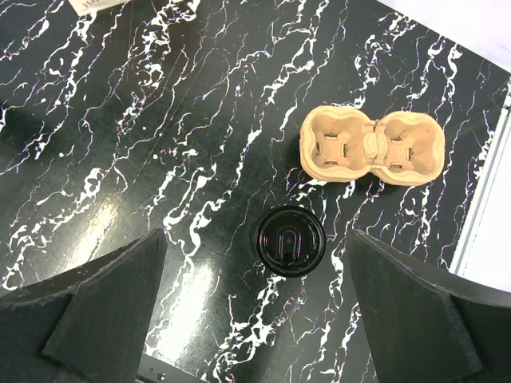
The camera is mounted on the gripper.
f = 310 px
(1) A scanner reads this picture one horizontal line at a time, beginning with the bottom line. Which of the black lid or the brown pulp cup carrier does it reach first?
(a) the black lid (b) the brown pulp cup carrier
Solution: (a) the black lid
(2) If the wrist rolled 180 degrees so the camera is upside down, would the black lid show up to the left or right of the brown pulp cup carrier?
(a) right (b) left
Solution: (a) right
(3) In which direction, leftward or rightward from the camera, would a sideways sweep of the black lid bring it into contact with the brown pulp cup carrier?
(a) rightward (b) leftward
Solution: (a) rightward
